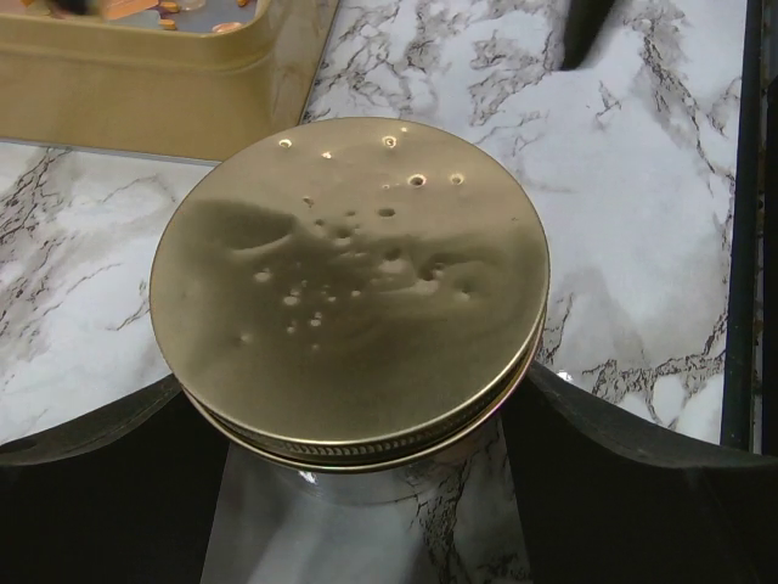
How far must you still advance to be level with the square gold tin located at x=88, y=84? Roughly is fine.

0.09 m.

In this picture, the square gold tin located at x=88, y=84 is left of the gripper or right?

Left, I think.

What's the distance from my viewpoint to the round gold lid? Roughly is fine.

It's roughly 0.09 m from the lens.

